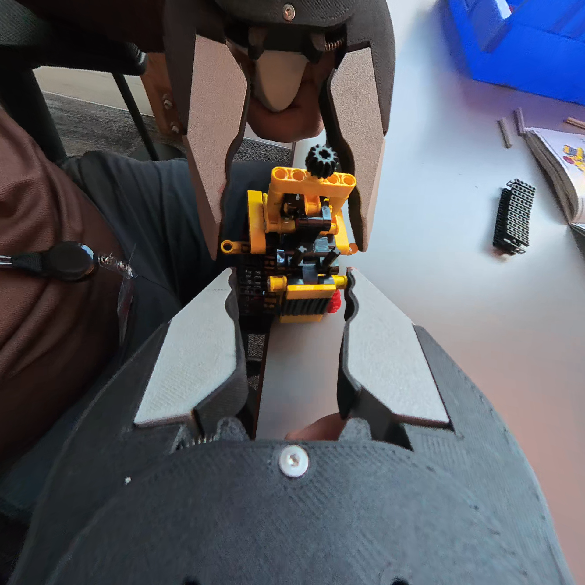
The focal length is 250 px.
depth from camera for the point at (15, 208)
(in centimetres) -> 18.0 cm
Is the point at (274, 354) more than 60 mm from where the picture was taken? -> Yes
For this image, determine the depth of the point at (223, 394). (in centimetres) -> 6.7 cm
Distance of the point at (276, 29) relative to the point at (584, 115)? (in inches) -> 16.8 in
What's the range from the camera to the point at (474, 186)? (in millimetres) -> 229 mm
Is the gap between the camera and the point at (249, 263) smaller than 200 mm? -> Yes
